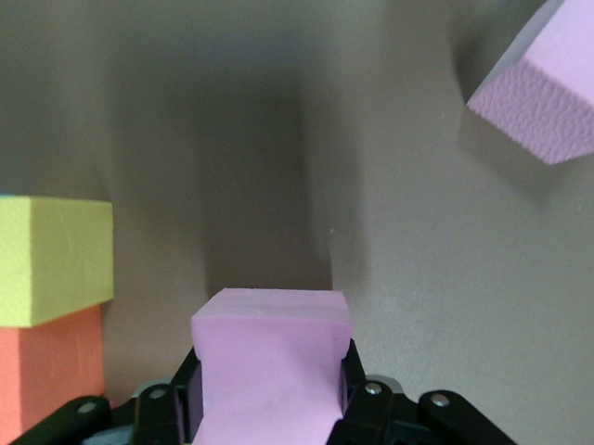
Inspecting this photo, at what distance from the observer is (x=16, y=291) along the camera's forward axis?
0.16 meters

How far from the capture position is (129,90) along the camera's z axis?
0.22 metres

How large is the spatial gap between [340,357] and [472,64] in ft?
0.60

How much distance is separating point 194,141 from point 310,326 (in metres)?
0.14

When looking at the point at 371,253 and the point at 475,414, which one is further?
the point at 371,253

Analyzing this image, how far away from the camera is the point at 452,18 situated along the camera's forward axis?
0.685 feet

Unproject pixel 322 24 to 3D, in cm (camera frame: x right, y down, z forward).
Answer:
(1.4, -12.0, 21.4)

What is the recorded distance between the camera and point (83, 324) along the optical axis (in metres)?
0.21

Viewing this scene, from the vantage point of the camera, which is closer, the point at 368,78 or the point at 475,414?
the point at 475,414

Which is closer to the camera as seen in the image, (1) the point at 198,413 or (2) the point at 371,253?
(1) the point at 198,413

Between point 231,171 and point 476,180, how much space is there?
0.14m

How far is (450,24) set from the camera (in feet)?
0.69

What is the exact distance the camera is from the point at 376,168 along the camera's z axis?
0.696 feet

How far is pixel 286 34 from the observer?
216 millimetres

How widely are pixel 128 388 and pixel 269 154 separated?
0.560ft

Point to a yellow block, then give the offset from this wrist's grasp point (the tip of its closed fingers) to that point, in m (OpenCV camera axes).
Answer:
(50, 259), offset (-0.110, -0.043, 0.009)

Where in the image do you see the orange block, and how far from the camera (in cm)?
(41, 372), 17.5 cm

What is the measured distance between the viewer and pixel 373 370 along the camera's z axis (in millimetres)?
213

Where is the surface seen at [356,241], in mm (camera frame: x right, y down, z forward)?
(34, 10, 213)

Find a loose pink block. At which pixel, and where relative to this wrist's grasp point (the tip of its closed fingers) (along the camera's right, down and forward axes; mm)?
[543,87], offset (118, -120, -7)
